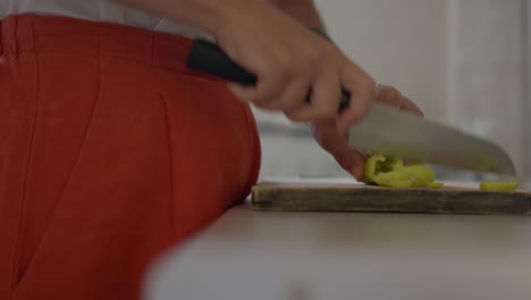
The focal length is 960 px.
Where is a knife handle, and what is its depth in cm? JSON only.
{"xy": [228, 67], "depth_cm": 75.9}
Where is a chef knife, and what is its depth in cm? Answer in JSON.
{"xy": [382, 126], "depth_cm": 86.7}
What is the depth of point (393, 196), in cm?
84.5
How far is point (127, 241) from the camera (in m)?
0.774
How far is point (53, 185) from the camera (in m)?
0.756
